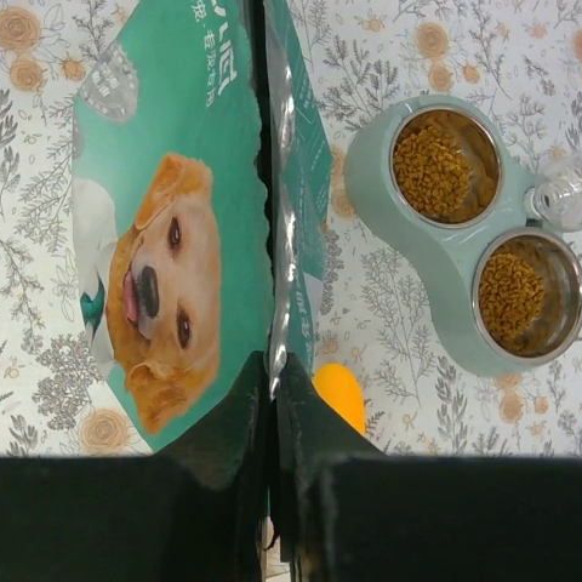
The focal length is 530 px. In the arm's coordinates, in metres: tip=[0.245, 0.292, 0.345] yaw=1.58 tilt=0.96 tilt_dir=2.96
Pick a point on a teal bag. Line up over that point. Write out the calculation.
Teal bag: at (175, 357)
Where the gripper would land: (183, 339)
Gap right in the picture ≈ -0.024 m
Gap up in the picture ≈ -0.002 m
Picture right, in the arm's axes = (cos(yaw), sin(yaw)) = (cos(1.58), sin(1.58)) = (-0.009, 1.000)
Picture up, in the arm's axes = (-sin(yaw), cos(yaw)) = (-1.000, -0.009)
Move = gap right · picture right + gap up · picture up = -0.024 · (-0.009, 1.000) + (-0.002) · (-1.000, -0.009) = (0.002, -0.024) m
Target = tip + move = (0.245, 0.292) + (0.002, -0.024) = (0.247, 0.268) m
Length of the move = √(0.002² + (-0.024)²) = 0.024 m
Lined up before the move (within 0.02 m)? 0.024 ≥ 0.02, so no
